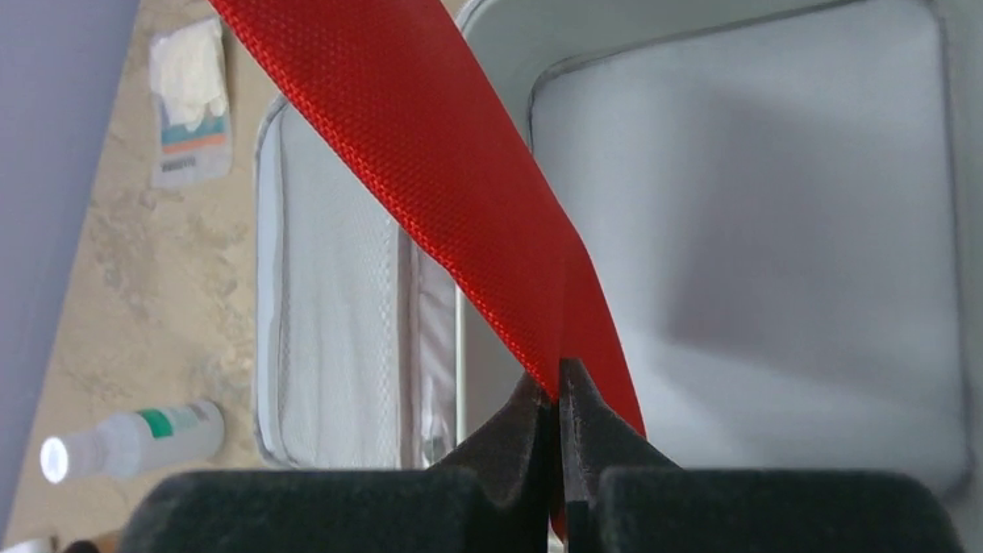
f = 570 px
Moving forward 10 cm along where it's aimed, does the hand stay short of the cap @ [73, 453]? No
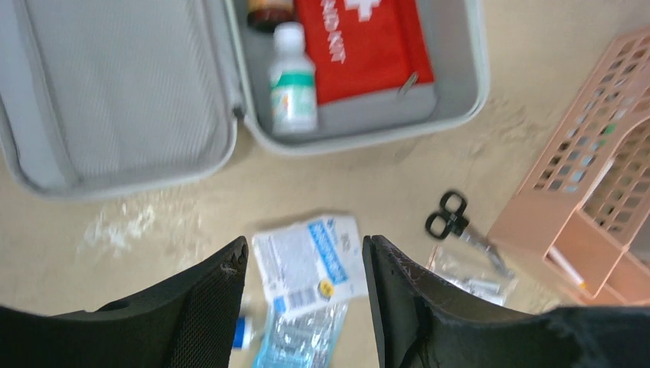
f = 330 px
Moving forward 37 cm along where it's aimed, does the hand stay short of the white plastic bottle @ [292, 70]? No
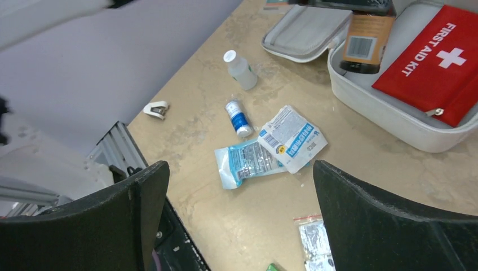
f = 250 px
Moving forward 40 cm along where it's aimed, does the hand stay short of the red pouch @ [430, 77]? No
